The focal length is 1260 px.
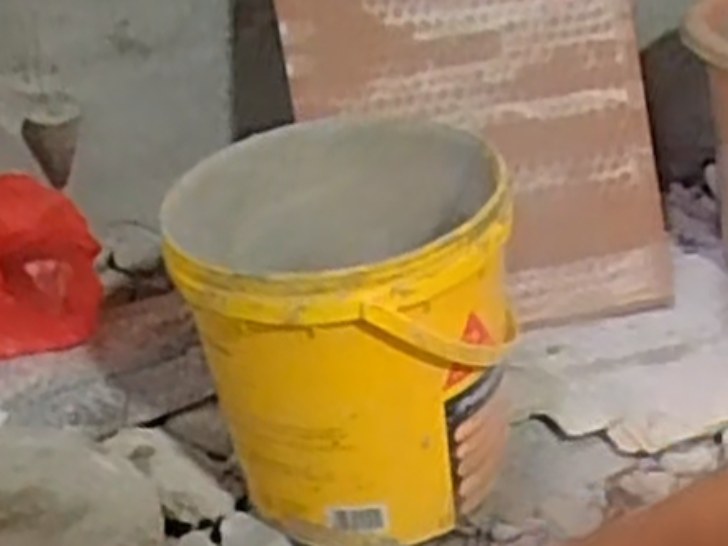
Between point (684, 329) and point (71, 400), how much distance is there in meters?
0.44

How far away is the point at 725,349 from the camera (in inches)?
35.10

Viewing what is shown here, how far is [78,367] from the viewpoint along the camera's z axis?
885mm

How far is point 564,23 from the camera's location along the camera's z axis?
0.94 m

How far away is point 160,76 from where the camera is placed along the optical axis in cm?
100.7

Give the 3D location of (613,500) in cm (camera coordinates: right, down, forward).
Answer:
(15.8, 14.4, 78.8)

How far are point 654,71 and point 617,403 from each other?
1.230 ft

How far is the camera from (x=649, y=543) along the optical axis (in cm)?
32.8

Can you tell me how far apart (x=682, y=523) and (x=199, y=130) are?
772mm

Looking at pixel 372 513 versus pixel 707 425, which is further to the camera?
pixel 707 425

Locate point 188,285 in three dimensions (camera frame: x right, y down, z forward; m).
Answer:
(-0.093, 0.007, 0.665)

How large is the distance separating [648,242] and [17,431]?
47.3 cm

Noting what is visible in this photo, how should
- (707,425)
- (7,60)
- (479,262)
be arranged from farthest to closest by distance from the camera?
(7,60), (707,425), (479,262)

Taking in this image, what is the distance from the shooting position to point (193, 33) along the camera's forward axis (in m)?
1.00

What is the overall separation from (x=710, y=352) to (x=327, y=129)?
324 mm

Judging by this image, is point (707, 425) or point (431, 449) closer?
point (431, 449)

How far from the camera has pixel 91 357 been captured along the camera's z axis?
35.35 inches

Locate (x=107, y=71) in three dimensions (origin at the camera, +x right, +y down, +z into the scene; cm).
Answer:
(-19.7, -15.4, 98.2)

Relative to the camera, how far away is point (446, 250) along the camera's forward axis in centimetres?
62.9

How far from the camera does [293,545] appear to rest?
2.451 feet

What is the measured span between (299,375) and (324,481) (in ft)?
0.26

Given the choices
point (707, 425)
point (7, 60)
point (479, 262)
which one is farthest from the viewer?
point (7, 60)
